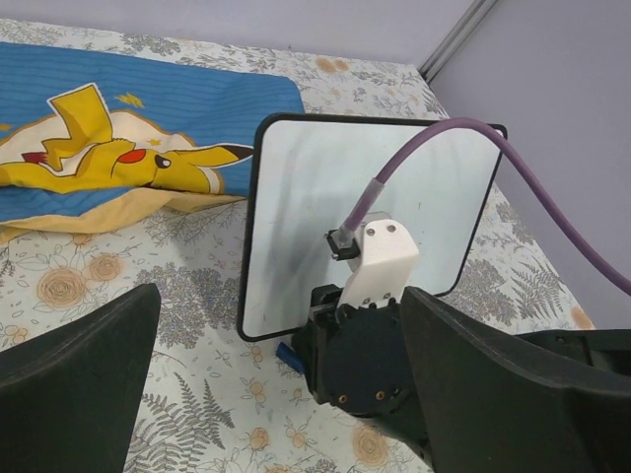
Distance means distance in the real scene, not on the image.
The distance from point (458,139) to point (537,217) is 0.452 metres.
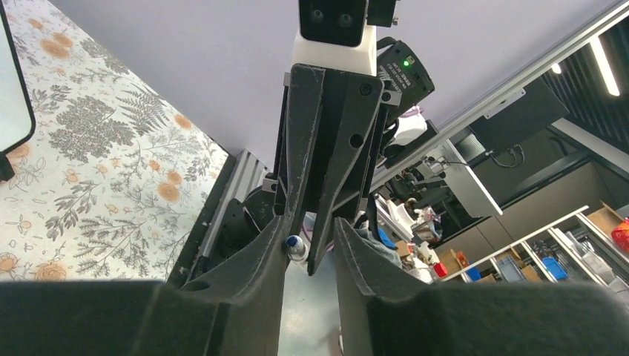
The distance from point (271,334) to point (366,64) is 0.179 metres.
